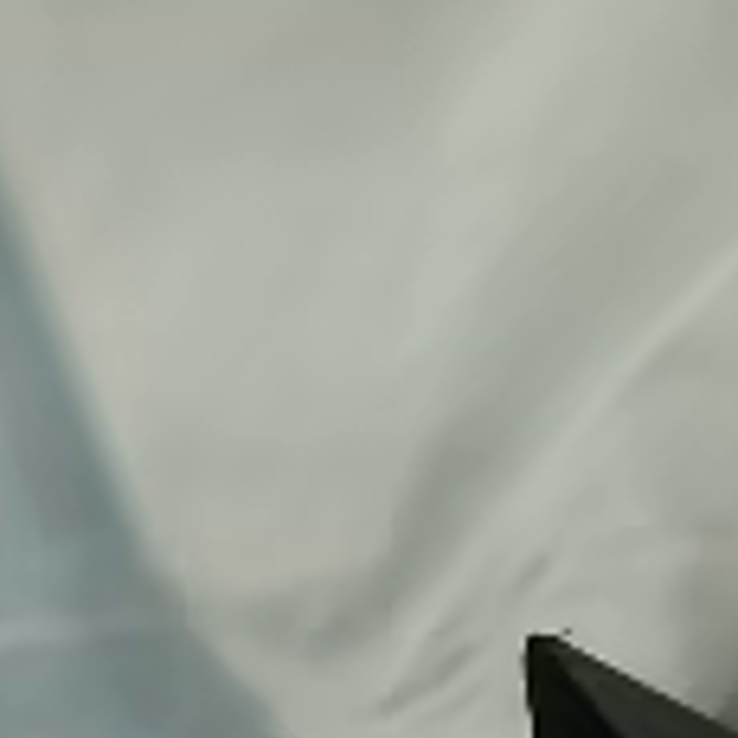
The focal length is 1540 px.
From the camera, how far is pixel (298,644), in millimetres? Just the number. 292
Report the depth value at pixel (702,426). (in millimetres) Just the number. 293
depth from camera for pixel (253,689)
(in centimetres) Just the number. 29.6
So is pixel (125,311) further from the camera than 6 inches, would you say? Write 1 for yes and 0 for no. 1
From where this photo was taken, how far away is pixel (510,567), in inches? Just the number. 11.7
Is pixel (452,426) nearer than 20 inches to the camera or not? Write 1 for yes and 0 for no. 1
